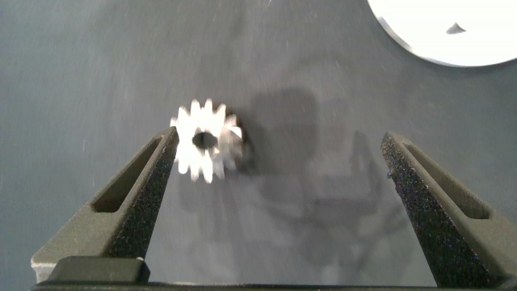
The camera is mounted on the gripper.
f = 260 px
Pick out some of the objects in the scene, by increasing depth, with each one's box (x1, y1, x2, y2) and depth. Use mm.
- silver metal gear: [170, 99, 244, 183]; 152 mm
- white round disc: [368, 0, 517, 66]; 154 mm

